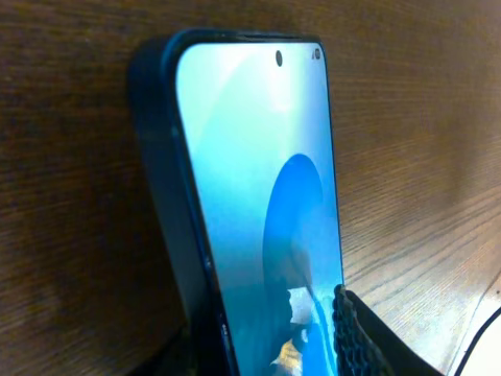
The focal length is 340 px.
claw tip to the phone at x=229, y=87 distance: 2.4 in.
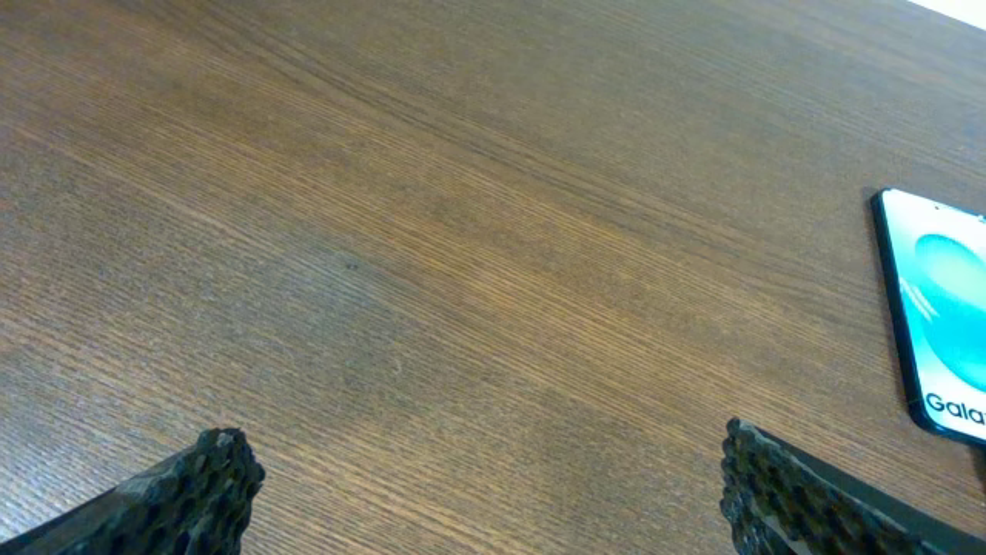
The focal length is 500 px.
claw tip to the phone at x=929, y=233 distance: 13.1 in.
